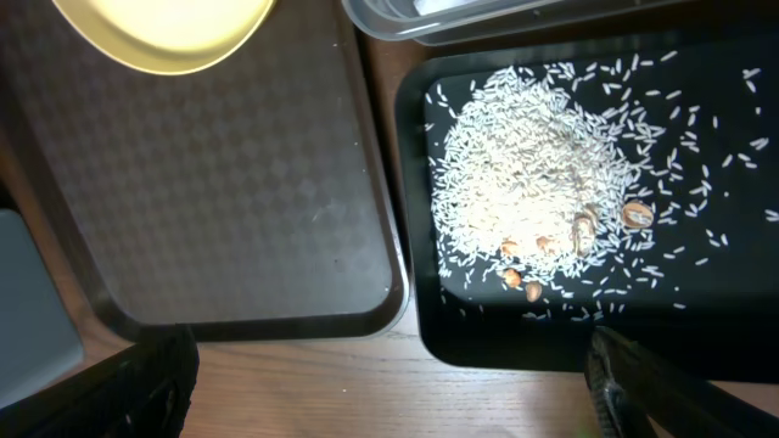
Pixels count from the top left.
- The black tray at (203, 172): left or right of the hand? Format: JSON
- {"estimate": "left"}
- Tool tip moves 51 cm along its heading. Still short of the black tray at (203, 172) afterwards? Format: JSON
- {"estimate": false}
